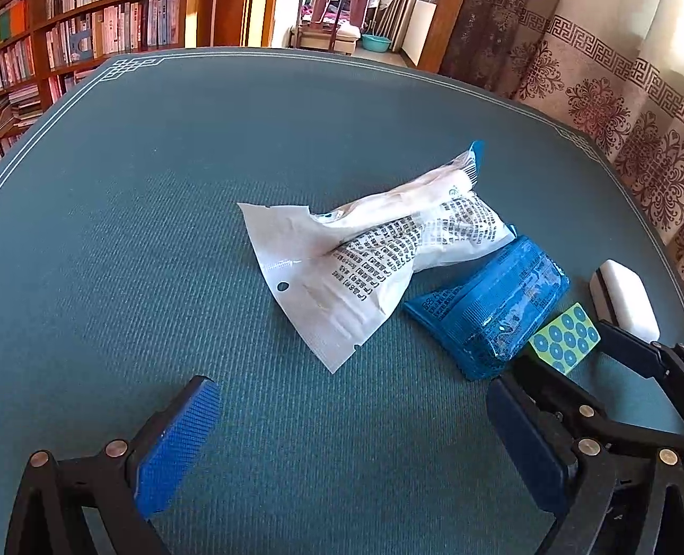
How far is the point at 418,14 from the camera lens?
2342 millimetres

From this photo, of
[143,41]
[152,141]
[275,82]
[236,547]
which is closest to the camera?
[236,547]

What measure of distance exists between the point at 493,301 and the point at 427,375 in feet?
0.149

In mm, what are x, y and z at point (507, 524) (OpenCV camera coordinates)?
(71, 107, 98)

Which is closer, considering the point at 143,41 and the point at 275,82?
the point at 275,82

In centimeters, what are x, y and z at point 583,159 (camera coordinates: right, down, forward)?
(32.9, -16.5, 33.6)

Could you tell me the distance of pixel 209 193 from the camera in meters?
0.176

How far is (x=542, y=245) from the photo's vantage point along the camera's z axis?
20.5 cm

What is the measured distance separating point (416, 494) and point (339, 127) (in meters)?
0.244

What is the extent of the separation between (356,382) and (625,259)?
0.291 metres

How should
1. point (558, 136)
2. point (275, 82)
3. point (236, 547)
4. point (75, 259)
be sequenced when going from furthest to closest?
1. point (558, 136)
2. point (275, 82)
3. point (75, 259)
4. point (236, 547)

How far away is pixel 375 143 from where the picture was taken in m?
0.233

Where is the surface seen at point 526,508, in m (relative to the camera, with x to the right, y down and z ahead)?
(0.082, 0.105, 0.102)

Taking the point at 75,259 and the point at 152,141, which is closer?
the point at 75,259

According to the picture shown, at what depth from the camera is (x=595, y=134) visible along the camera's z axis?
0.399 meters

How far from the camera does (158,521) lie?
8.2 cm

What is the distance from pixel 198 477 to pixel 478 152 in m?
0.207

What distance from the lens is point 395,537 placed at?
0.094m

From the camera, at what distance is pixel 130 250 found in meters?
0.145

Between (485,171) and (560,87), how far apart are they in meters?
0.475

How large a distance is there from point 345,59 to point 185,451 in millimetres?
415

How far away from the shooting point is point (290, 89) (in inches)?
10.47

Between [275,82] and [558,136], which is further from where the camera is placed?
[558,136]
